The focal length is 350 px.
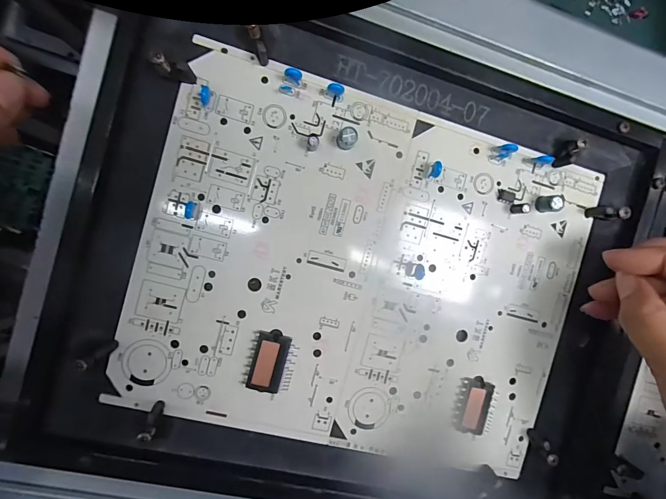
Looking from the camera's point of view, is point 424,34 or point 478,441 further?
point 478,441

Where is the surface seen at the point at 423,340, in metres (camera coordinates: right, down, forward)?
(0.056, 0.056, 0.216)

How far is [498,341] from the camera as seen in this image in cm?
22.3

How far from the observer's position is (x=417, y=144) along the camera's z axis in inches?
8.19

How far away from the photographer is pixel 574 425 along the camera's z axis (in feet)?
0.78

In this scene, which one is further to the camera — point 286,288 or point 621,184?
point 621,184

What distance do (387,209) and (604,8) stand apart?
0.615 ft

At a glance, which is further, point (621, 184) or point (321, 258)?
point (621, 184)

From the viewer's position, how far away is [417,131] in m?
0.21

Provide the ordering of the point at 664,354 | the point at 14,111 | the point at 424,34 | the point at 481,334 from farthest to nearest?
the point at 481,334 → the point at 424,34 → the point at 664,354 → the point at 14,111

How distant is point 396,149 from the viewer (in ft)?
0.68

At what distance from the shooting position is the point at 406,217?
0.21 meters

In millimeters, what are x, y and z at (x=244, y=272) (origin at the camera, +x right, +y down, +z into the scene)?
(-51, 13, 199)

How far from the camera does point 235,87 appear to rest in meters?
0.19

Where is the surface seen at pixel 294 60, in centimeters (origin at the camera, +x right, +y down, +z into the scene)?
(-2.1, -10.6, 19.6)

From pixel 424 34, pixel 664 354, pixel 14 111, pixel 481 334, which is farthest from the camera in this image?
pixel 481 334

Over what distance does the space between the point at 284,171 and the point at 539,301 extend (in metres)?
0.18

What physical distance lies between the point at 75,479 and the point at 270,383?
11.5 centimetres

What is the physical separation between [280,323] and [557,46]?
0.764 ft

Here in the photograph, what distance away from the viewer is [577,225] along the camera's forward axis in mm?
226

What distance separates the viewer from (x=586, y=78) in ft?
0.70

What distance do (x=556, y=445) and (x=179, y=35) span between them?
13.40 inches

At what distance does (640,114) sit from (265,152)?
0.769ft
